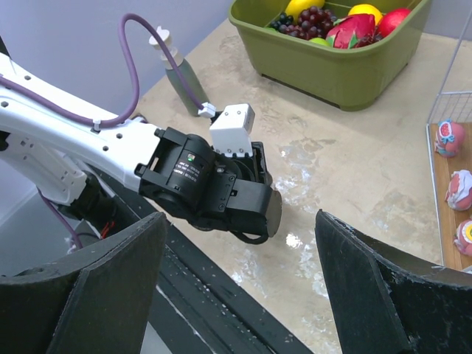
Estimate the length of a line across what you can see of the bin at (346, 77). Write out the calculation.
Physical size ~ 35.6 cm
Edge pixels: (248, 55), (412, 55)
Size in pixels = 412 - 248 = 164 px
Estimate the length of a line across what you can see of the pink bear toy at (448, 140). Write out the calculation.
Physical size ~ 5.6 cm
Edge pixels: (445, 156), (453, 122)
Size in pixels = sqrt((453 - 445)**2 + (156 - 122)**2) = 35 px
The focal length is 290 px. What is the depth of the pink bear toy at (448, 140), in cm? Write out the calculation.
Distance = focal length * physical size / size in pixels = 290 * 5.6 / 35 = 46.4 cm
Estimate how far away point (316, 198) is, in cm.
54.0
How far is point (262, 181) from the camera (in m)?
0.452
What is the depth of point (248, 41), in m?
0.651
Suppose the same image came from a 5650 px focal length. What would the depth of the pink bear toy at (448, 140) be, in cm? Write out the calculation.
Distance = focal length * physical size / size in pixels = 5650 * 5.6 / 35 = 904.0 cm
